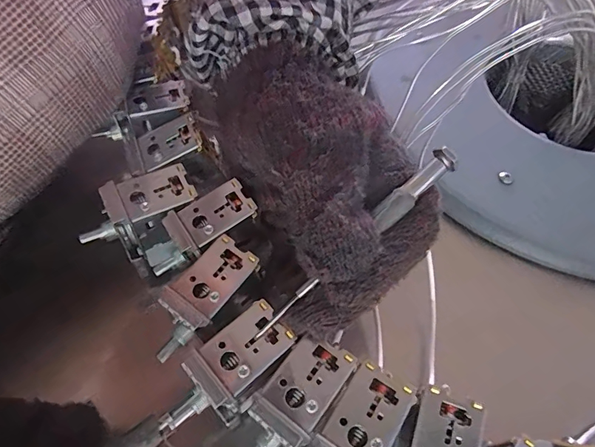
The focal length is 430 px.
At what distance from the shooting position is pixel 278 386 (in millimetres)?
153

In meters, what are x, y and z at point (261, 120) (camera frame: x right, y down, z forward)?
(-0.015, -0.042, 0.175)

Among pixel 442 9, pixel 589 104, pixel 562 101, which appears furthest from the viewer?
pixel 562 101

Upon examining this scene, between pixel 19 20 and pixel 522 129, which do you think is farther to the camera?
pixel 522 129

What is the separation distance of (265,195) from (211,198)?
0.081 feet

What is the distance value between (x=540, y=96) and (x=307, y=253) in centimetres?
37.2

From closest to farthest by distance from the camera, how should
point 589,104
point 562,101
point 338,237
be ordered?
point 338,237 → point 589,104 → point 562,101

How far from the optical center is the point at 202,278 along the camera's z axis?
0.17 metres

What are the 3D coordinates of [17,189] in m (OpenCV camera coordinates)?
(-0.121, -0.014, 0.185)

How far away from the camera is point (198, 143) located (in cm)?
21.0

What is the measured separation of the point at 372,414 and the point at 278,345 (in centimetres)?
4.1

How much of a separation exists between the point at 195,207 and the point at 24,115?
77mm

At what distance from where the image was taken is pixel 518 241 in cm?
25.1

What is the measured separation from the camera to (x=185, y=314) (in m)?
0.17

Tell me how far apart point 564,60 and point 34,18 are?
0.39 m

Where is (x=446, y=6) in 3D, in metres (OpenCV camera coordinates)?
(0.082, -0.120, 0.239)

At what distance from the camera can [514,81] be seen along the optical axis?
1.217ft

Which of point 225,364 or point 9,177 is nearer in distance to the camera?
point 225,364

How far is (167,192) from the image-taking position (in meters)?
0.20

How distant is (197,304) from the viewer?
0.553ft

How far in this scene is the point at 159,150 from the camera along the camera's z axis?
0.21m

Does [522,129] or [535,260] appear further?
[522,129]

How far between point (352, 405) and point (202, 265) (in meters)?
0.08
